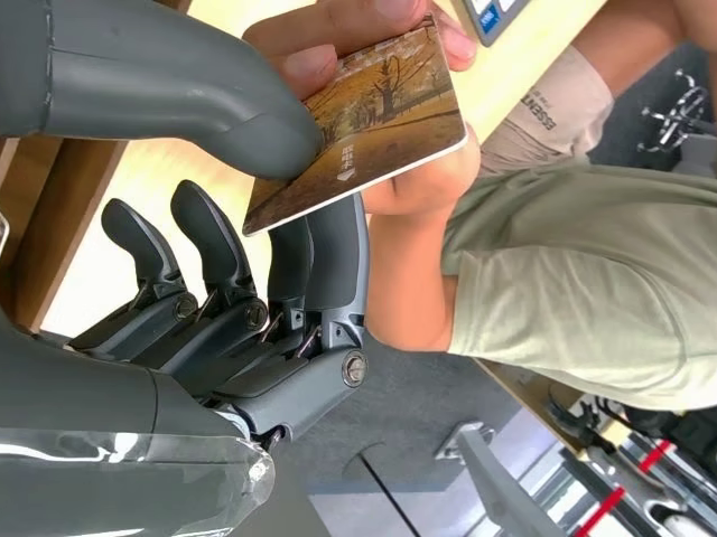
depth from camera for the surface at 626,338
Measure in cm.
Approximately 48.2 cm.
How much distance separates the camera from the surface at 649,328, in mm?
It's 480 mm away.
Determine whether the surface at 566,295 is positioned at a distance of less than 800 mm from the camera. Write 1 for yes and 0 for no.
1
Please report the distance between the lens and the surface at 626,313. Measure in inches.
I'd estimate 19.0 in.
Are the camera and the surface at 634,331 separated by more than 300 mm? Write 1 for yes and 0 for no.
1
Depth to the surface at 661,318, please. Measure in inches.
18.8 in, roughly.
